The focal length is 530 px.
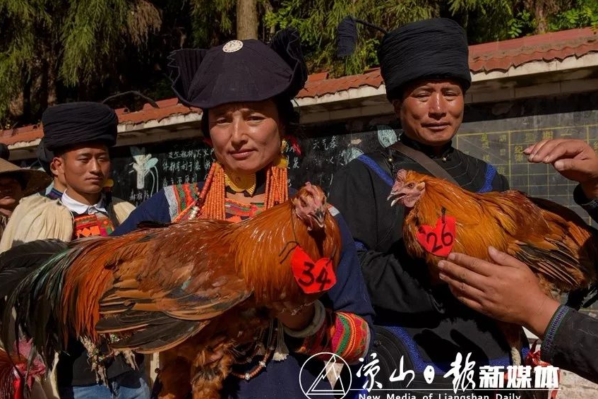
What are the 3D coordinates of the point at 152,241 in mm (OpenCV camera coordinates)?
(-478, 138, 1747)

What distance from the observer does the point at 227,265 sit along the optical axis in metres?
1.62

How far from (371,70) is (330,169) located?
1.48 m

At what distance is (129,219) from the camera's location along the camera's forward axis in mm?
2044

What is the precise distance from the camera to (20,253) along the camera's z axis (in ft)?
6.73

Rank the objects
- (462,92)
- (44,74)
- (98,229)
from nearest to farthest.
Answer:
1. (462,92)
2. (98,229)
3. (44,74)

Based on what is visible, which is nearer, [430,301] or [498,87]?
[430,301]

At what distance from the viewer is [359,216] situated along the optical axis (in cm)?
212

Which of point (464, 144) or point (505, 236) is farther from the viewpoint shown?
point (464, 144)

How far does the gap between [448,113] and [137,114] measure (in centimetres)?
743

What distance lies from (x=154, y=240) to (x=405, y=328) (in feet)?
3.27

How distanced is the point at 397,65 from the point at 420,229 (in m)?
0.77

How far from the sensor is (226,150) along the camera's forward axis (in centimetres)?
186

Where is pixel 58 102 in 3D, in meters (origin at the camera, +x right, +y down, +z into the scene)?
(-6.53, -2.63, 14.47)

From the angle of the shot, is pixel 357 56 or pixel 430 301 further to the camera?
pixel 357 56

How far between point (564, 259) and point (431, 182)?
24.3 inches

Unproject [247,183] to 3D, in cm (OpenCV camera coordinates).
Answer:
(-19, -6, 197)

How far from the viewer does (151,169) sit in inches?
361

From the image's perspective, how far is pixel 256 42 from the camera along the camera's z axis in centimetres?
189

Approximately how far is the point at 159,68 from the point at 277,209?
50.2ft

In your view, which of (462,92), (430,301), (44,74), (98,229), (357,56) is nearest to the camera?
(430,301)

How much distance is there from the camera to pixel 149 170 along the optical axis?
9.19 m

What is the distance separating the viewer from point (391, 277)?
1.99 metres
